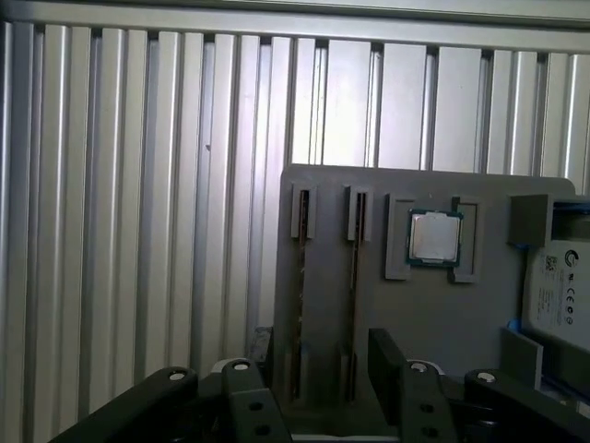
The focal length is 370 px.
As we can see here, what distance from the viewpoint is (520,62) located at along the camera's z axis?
0.826 ft

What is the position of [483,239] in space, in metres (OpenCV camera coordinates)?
(0.129, 0.010, 0.249)

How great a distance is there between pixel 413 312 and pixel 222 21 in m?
0.241

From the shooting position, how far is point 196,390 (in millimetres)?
102

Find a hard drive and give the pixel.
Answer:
(557, 296)

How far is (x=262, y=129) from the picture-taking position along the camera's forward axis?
0.831ft

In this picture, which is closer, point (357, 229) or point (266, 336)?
point (266, 336)

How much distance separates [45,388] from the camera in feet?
0.851

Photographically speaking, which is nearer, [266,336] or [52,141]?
[266,336]

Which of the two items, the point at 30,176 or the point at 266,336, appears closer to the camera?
the point at 266,336

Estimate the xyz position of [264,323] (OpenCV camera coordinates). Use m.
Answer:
(-0.022, 0.069, 0.257)

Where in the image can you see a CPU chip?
(435, 237)

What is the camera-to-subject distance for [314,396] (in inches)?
10.05

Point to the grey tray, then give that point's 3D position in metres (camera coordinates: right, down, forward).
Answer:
(433, 314), at (0.096, 0.062, 0.252)

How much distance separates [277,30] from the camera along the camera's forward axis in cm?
25.2

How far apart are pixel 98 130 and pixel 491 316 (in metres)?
0.304

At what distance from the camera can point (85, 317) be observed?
0.258 m

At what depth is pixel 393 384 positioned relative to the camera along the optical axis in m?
0.111

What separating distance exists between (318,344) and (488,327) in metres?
0.119
